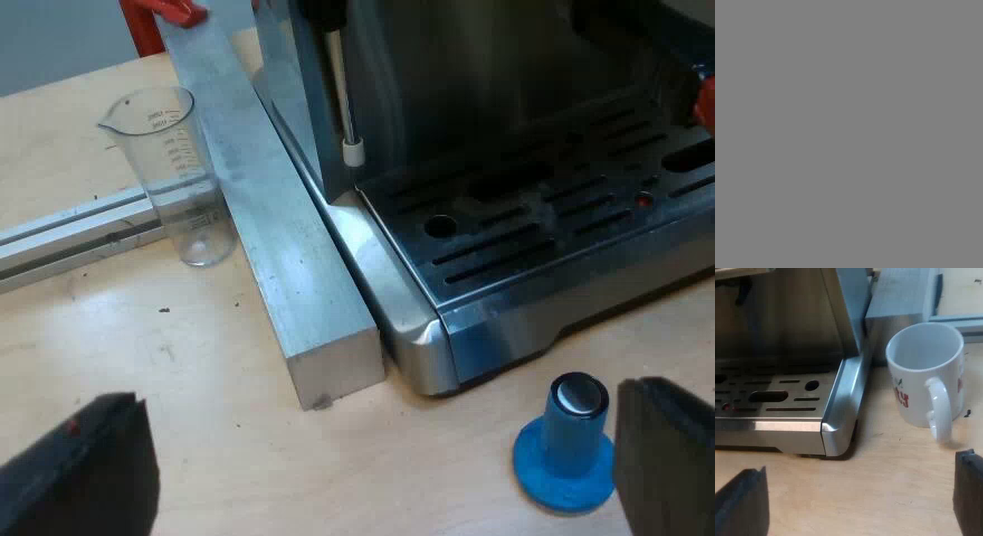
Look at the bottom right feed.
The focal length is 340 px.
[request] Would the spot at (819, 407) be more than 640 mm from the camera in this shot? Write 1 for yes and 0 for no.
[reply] 0
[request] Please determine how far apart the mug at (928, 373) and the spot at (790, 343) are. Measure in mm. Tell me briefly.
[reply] 208 mm or so.
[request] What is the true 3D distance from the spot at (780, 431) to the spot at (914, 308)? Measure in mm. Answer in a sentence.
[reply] I'd say 231 mm.
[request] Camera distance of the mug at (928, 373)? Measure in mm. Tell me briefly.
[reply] Depth: 340 mm.
